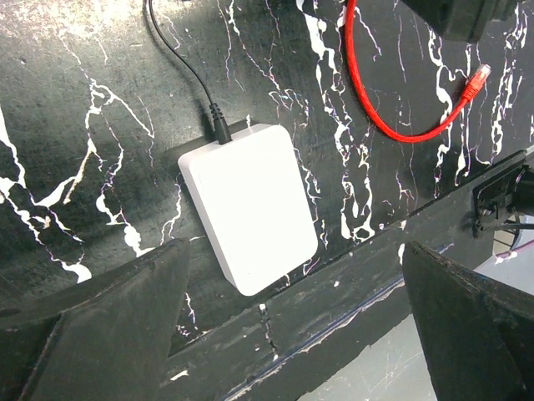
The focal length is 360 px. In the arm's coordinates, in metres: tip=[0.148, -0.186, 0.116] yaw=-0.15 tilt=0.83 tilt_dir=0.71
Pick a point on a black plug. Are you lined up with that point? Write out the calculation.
Black plug: at (222, 134)
Where the gripper would land, going straight down: (212, 201)
Offset right in the picture ≈ 0.015 m
Offset up in the picture ≈ 0.038 m
Picture right, in the arm's axes = (cos(yaw), sin(yaw)) = (cos(-0.15), sin(-0.15)) = (0.989, -0.149)
Picture up, in the arm's axes = (-sin(yaw), cos(yaw)) = (0.149, 0.989)
Move = offset right × picture right + offset up × picture up = 0.015 × (0.989, -0.149) + 0.038 × (0.149, 0.989) = (0.020, 0.035) m
New position = tip + move = (0.148, -0.186) + (0.020, 0.035) = (0.168, -0.151) m
Length of the move = √(0.020² + 0.035²) = 0.040 m
Lined up (within 0.02 m)? 0.040 ≥ 0.02, so no
